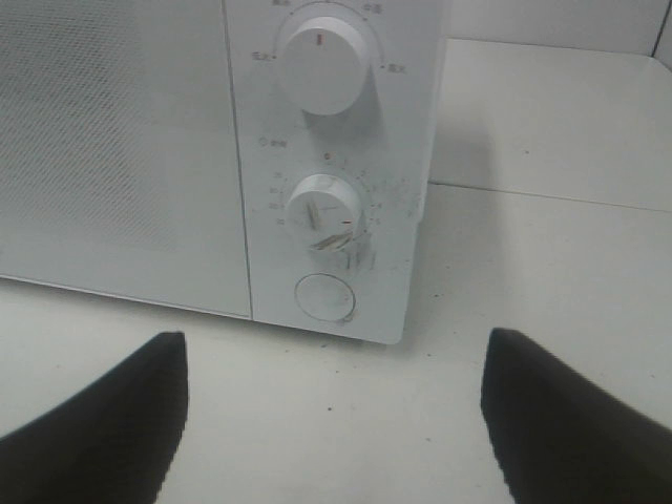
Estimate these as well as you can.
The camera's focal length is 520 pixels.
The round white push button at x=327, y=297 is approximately four centimetres in width.
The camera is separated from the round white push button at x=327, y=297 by thirty-one centimetres.
